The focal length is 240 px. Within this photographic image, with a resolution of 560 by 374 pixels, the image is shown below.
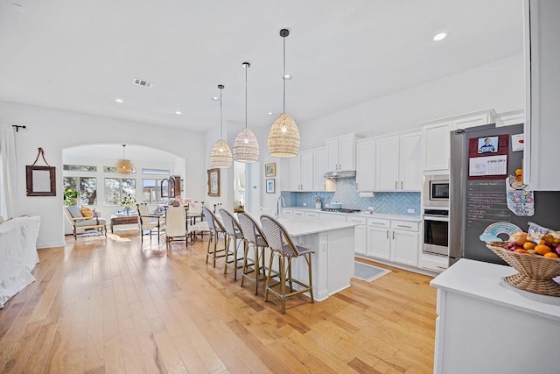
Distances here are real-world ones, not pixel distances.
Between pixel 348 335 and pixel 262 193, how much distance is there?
5.03 m

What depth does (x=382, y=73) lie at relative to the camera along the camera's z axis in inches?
144

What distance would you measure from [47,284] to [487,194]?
198 inches

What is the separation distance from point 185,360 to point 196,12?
3.16 metres

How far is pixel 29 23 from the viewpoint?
8.46 ft

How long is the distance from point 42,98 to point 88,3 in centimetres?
383

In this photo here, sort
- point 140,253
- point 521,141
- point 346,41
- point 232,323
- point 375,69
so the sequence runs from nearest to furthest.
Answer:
point 521,141 < point 232,323 < point 346,41 < point 375,69 < point 140,253

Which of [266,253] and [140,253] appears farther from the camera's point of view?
[140,253]

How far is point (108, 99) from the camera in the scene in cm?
477

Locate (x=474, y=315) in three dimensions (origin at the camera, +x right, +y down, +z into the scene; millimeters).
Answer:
(901, 595, 1098)

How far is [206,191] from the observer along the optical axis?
24.8ft

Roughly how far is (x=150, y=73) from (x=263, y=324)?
3882mm

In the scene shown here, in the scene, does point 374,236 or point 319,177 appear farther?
point 319,177

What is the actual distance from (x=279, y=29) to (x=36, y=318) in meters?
3.98

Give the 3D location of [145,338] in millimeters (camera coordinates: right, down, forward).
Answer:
(-1196, 1348, 2113)

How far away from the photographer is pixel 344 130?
5355mm

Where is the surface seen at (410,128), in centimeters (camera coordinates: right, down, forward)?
(234, -105, 425)

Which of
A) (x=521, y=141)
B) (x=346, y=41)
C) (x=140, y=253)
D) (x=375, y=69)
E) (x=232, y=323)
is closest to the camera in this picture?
(x=521, y=141)

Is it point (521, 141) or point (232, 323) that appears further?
point (232, 323)

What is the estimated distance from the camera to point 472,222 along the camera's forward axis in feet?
5.07

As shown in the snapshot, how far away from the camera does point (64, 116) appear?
5.53 meters

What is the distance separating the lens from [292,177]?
6246 mm

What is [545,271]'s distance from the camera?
1.01 meters
